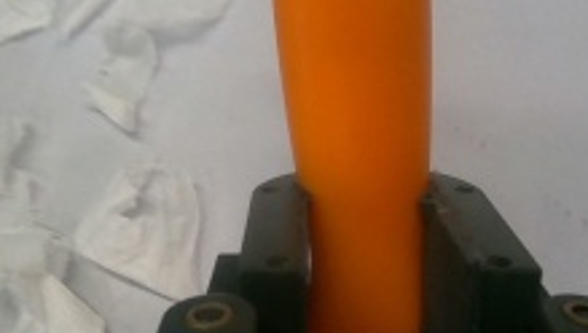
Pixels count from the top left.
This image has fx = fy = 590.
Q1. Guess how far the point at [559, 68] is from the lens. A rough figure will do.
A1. Depth: 162 millimeters.

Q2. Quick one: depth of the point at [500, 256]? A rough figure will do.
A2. Depth: 76 millimeters.

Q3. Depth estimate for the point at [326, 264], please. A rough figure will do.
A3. The point at [326, 264] sits about 96 millimeters away.

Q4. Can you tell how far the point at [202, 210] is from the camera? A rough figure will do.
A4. That's 197 millimeters.

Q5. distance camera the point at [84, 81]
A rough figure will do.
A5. Its depth is about 246 millimeters.

